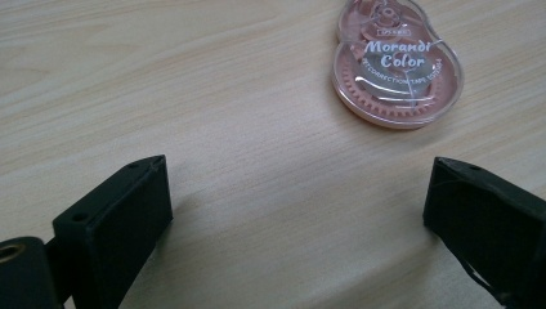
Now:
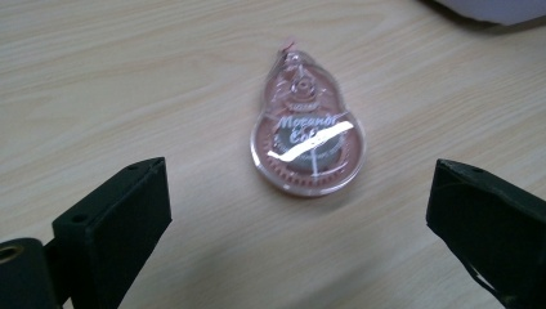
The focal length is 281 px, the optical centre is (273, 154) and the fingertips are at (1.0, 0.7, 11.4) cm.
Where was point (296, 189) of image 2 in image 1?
[384, 121]
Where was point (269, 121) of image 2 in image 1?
[348, 53]
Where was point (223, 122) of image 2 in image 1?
[294, 55]
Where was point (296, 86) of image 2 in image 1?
[380, 14]
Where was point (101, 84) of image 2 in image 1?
[159, 13]
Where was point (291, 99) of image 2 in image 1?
[373, 29]
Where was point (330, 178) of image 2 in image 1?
[420, 111]
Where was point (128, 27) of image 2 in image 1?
out of view
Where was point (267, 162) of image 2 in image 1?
[349, 92]
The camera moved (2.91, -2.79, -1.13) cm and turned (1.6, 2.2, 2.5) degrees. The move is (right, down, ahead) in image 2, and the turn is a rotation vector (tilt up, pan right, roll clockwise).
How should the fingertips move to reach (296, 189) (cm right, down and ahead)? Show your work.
Same point in image 1: (384, 121)
Lens distortion: small
Corrected for the turn = (384, 121) rotated by (-1.6, -2.2, -2.5) degrees = (370, 125)
Shift in x = 370 - 296 = 74 px
Pixels from centre = 370 - 273 = 97 px
Depth = (focal length · move right - pixels from centre · move ahead) / shift = (281 · 2.91 - 97 · (-1.13)) / 74 = (817.71 - (-109.61)) / 74 = 927.32 / 74 = 12.5 cm
Right of the camera = (x - centre x) · depth / focal length = (296 - 273) · 12.5 / 281 = 1.0 cm
Down from the camera = (y - centre y) · depth / focal length = (189 - 154) · 12.5 / 281 = 1.6 cm
Offset = (right, down, depth) - fingertips = (1.0, 1.6, 12.5) - (1.0, 0.7, 11.4) = (0.0, 0.9, 1.1) cm
Between the fingers? maybe
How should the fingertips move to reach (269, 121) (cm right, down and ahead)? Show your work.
Same point in image 1: (348, 53)
Lens distortion: small
Corrected for the turn = (348, 53) rotated by (-1.6, -2.2, -2.5) degrees = (332, 60)
Shift in x = 332 - 269 = 63 px
Pixels from centre = 332 - 273 = 59 px
Depth = (focal length · move right - pixels from centre · move ahead) / shift = (281 · 2.91 - 59 · (-1.13)) / 63 = (817.71 - (-66.67)) / 63 = 884.38 / 63 = 14.0 cm
Right of the camera = (x - centre x) · depth / focal length = (269 - 273) · 14.0 / 281 = -0.2 cm
Down from the camera = (y - centre y) · depth / focal length = (121 - 154) · 14.0 / 281 = -1.6 cm
Offset = (right, down, depth) - fingertips = (-0.2, -1.6, 14.0) - (1.0, 0.7, 11.4) = (-1.2, -2.3, 2.6) cm
Between the fingers? no
